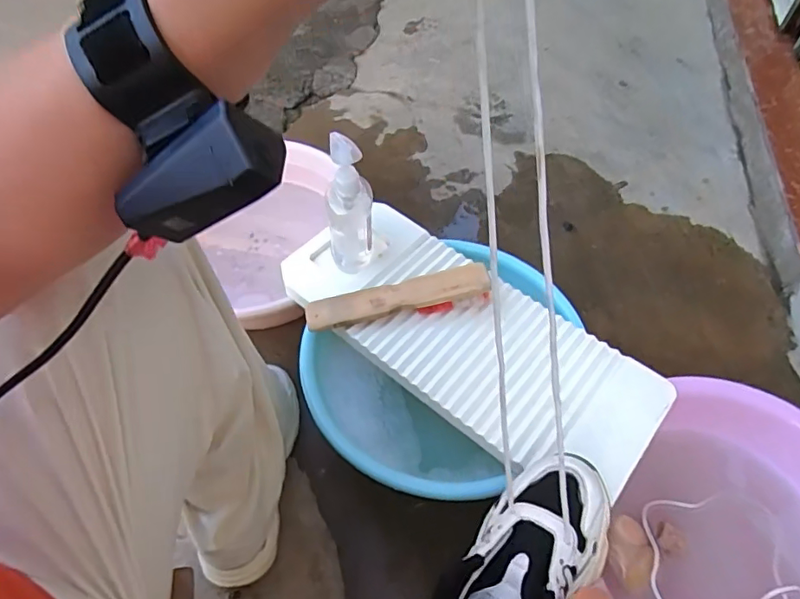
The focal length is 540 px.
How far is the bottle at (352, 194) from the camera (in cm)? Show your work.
Opposite edges: (349, 138), (348, 273)
Actual size parallel to the image plane ≈ 15.7 cm
Apparent size = √((349 − 348)² + (273 − 138)²) = 135 px
Depth = focal length × actual size / apparent size = 540 × 15.7 / 135 = 62.8 cm
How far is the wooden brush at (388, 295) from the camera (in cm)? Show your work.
Opposite edges: (307, 323), (490, 278)
Actual size parallel to the image plane ≈ 21.9 cm
Apparent size = √((490 − 307)² + (323 − 278)²) = 188 px
Depth = focal length × actual size / apparent size = 540 × 21.9 / 188 = 62.9 cm
